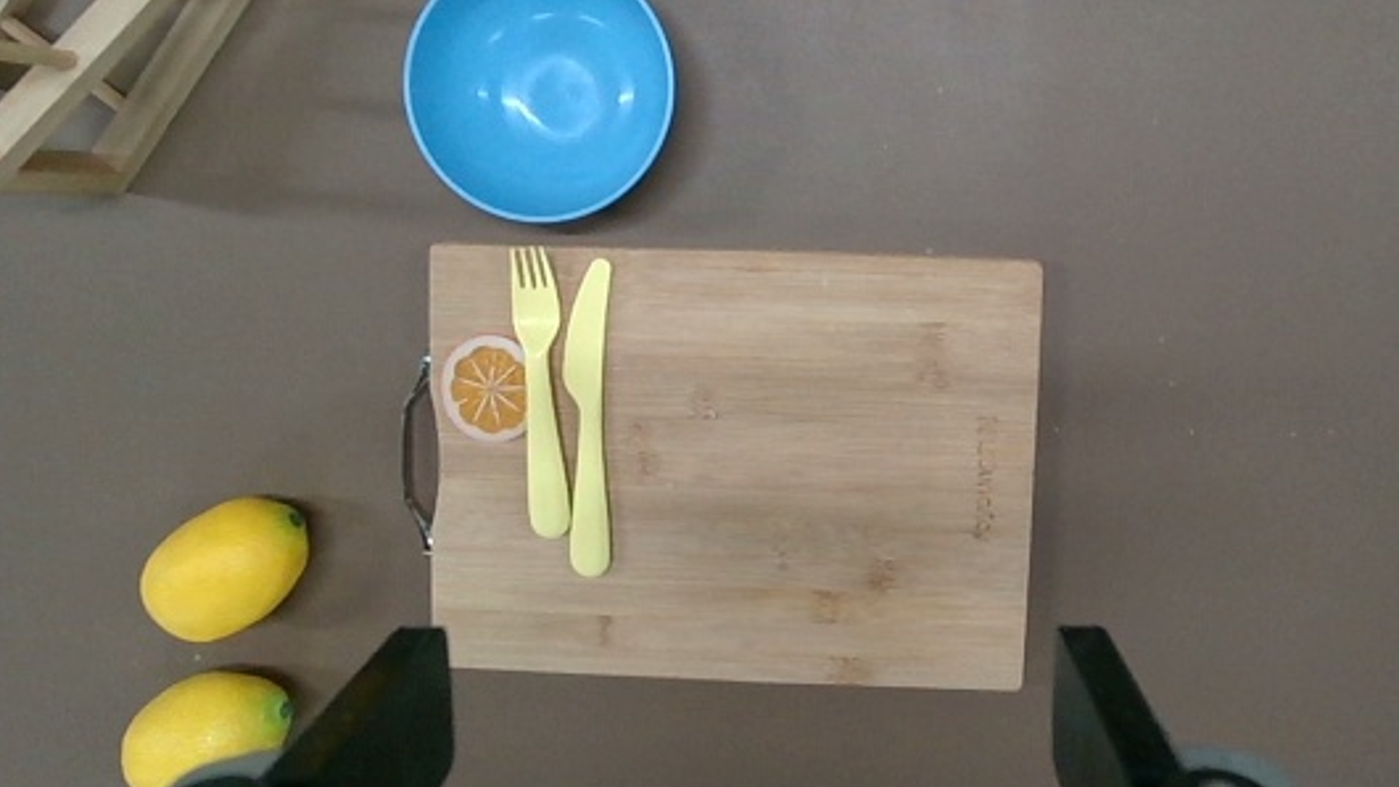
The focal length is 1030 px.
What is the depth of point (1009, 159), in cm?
55.6
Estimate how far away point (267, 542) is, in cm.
53.9
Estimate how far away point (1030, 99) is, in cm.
55.3
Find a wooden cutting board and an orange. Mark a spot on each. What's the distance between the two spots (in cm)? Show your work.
Wooden cutting board: pixel (819, 415), depth ~ 55.5 cm
Orange: pixel (484, 397), depth ~ 55.5 cm
Gap across the image ~ 18.3 cm
Depth gap = 55.5 - 55.5 = 0.0 cm
Distance = sqrt(gap across the image**2 + depth gap**2) = sqrt(18.3**2 + 0.0**2) = 18.3 cm
